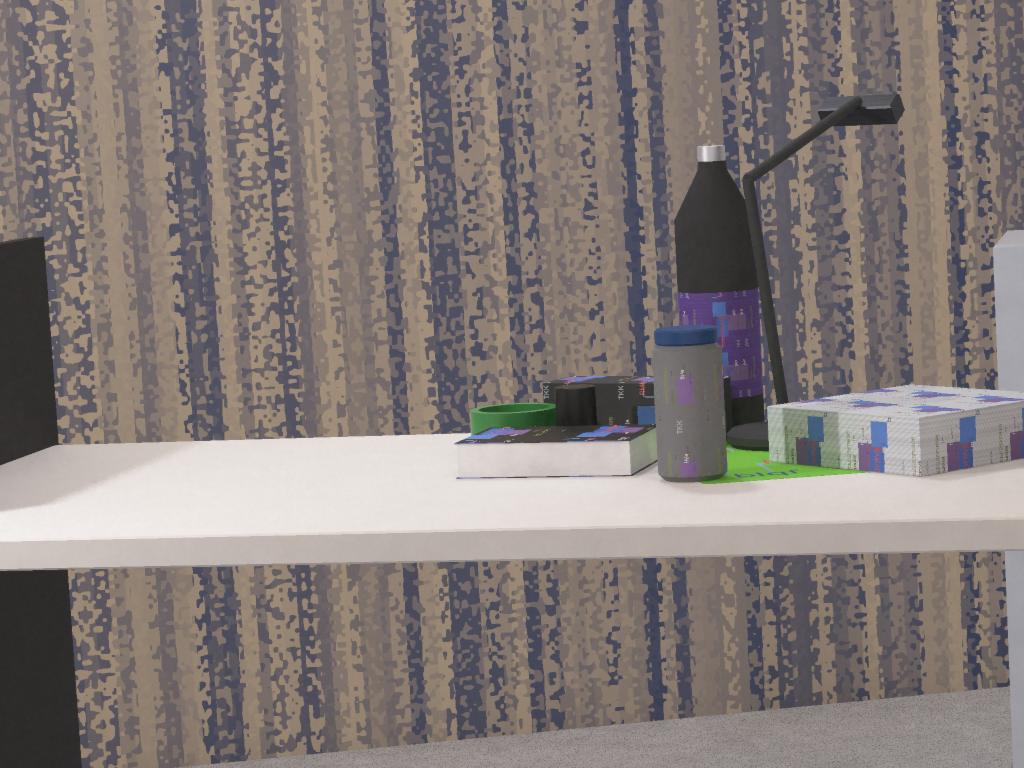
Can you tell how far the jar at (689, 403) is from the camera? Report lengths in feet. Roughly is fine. About 9 feet.
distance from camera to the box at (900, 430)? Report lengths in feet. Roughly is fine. About 9 feet.
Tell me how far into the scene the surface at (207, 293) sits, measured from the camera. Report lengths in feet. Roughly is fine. About 18 feet.
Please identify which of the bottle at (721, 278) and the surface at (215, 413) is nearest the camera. The bottle at (721, 278).
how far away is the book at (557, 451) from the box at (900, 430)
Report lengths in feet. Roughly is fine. About 1 foot.
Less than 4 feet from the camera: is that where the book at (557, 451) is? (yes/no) No.
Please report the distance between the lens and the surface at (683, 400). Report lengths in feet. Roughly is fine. About 9 feet.
